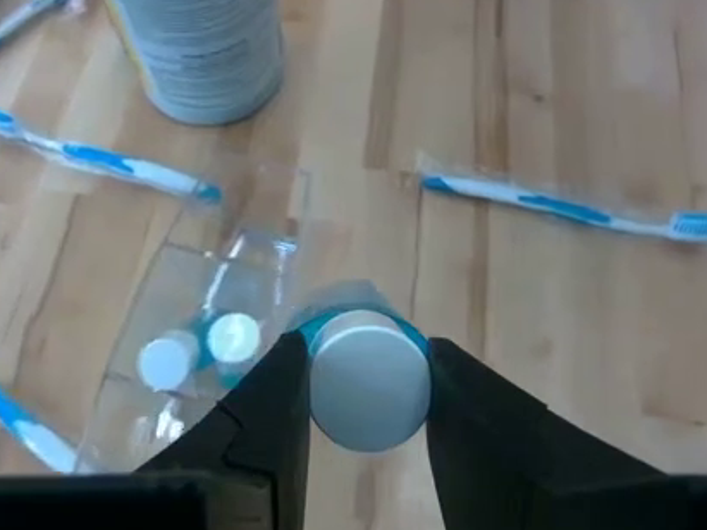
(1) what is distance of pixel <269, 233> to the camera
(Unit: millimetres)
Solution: It's roughly 358 mm from the lens.
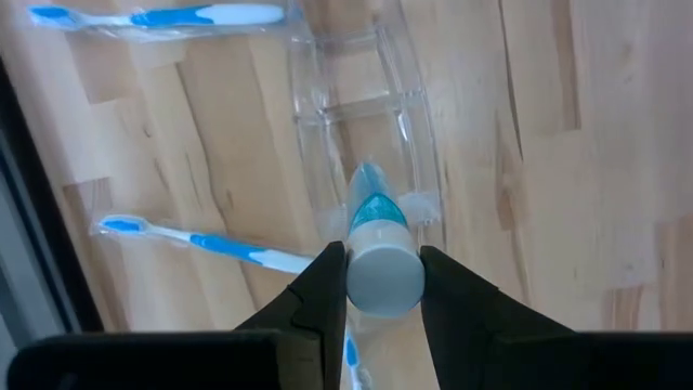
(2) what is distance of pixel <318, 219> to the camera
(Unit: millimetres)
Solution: It's roughly 268 mm from the lens.
